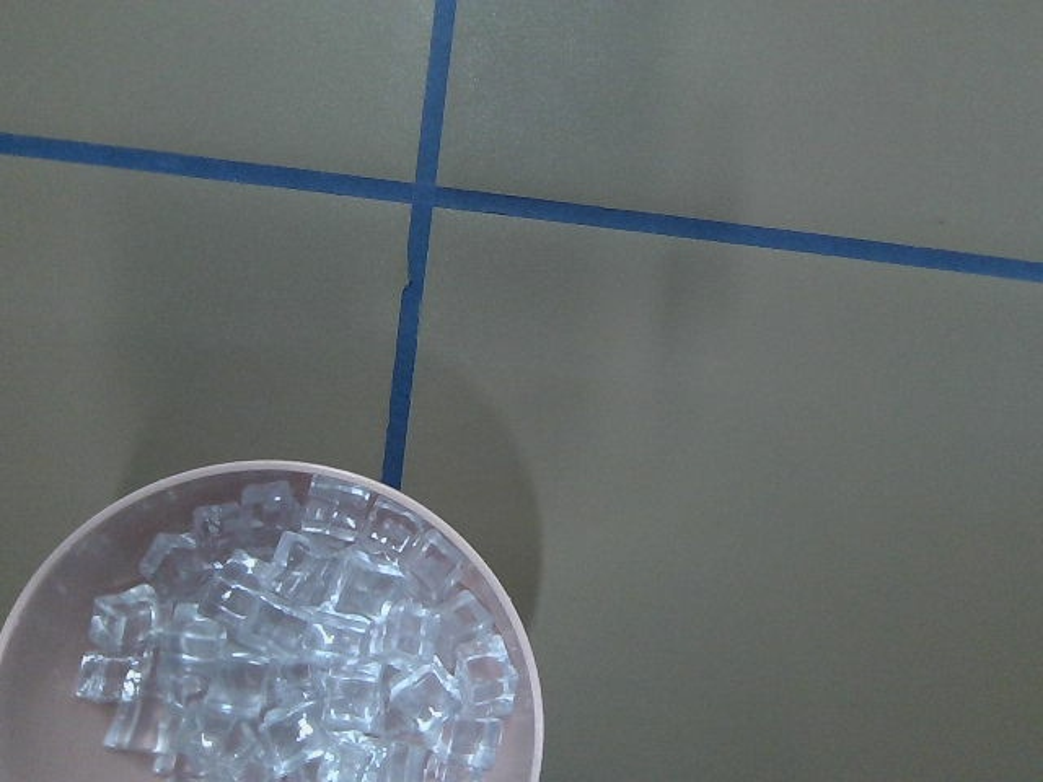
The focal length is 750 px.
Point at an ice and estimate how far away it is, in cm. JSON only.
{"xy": [124, 618], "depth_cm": 31.3}
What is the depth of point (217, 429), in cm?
36.4
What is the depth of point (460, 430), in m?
0.37
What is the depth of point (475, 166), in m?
0.37
